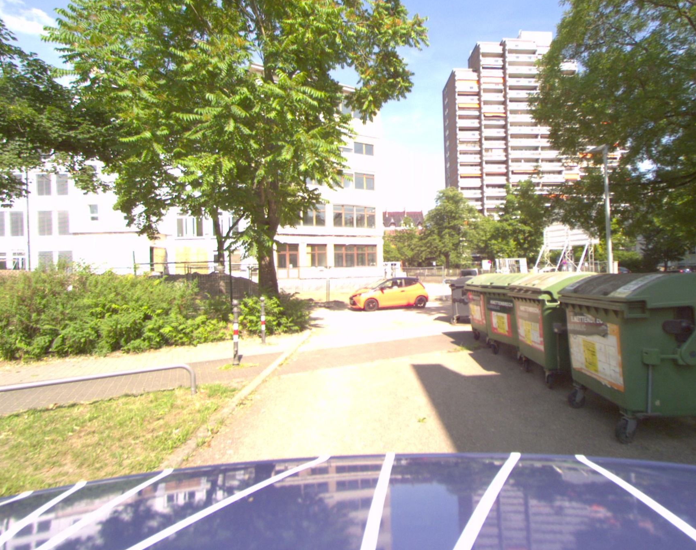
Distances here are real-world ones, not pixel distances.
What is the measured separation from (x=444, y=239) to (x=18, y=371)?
46.0m

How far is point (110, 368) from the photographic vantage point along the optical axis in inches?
296

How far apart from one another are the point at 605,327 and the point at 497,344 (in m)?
3.30

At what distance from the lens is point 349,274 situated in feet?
129

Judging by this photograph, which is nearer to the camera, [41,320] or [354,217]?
[41,320]

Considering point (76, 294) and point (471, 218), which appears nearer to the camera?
point (76, 294)

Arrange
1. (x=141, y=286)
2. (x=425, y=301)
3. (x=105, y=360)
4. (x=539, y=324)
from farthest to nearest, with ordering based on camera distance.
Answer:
(x=425, y=301) > (x=141, y=286) > (x=105, y=360) > (x=539, y=324)

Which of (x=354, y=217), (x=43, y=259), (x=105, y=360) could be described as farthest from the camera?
(x=43, y=259)

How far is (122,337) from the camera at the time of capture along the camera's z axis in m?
7.88

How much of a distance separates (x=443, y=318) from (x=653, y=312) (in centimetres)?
1089

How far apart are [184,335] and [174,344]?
556 millimetres

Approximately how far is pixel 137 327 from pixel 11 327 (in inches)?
80.0

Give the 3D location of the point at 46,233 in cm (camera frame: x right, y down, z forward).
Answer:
(-3102, -442, 4287)

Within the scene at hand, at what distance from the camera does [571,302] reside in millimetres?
3734

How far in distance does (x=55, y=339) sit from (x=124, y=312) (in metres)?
1.20

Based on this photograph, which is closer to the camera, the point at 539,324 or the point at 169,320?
the point at 539,324

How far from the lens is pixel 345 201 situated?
39.1m

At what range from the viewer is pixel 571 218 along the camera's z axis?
12.2 m

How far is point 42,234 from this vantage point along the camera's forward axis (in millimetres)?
42919

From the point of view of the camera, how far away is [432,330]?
10.6 metres

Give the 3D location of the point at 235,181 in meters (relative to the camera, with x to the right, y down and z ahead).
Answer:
(-2.38, -2.05, 8.42)

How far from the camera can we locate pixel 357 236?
3979cm

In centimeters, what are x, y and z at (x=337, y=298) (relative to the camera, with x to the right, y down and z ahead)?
(-47, 152, 2472)
